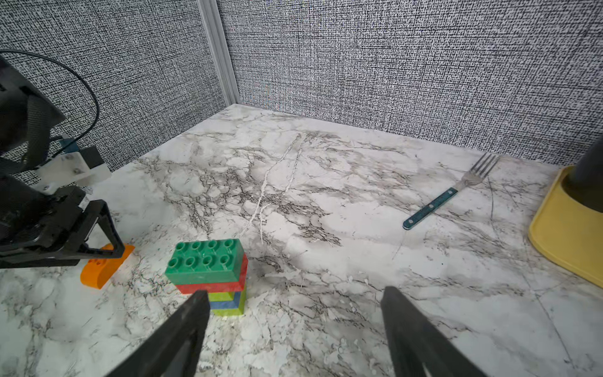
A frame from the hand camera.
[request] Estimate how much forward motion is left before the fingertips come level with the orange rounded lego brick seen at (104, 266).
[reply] Approx. 15.2 centimetres.
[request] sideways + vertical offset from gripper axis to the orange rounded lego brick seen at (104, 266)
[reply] Left: 26.8 centimetres; down: 14.3 centimetres.
